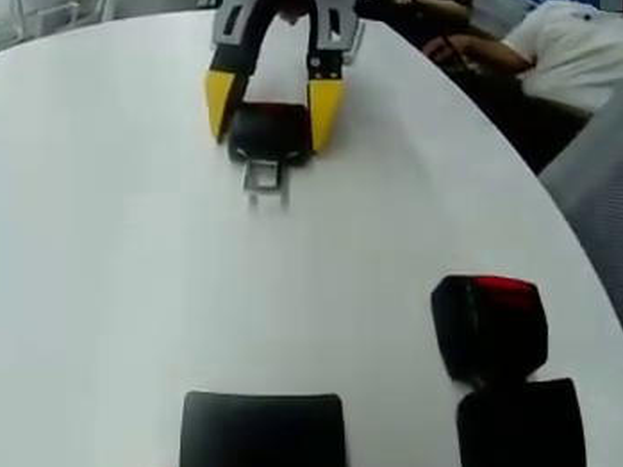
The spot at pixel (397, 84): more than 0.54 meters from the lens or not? No
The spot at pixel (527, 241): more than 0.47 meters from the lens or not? No
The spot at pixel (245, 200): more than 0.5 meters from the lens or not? No
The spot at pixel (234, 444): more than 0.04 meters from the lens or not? Yes
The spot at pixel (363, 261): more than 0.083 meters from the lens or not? Yes
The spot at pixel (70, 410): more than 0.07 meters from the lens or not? Yes
